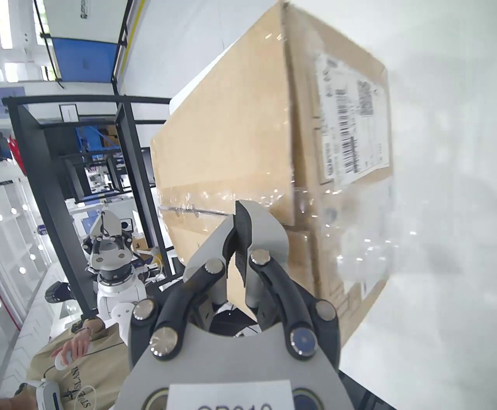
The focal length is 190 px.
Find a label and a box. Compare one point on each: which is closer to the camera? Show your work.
Label: pixel (354, 119), depth ≈ 13.6 cm
Box: pixel (285, 125), depth ≈ 10.5 cm
Compare the depths: 10.5 < 13.6
Closer: box
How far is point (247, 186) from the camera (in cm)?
13.6
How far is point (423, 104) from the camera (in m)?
0.166
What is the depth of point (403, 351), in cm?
23.5
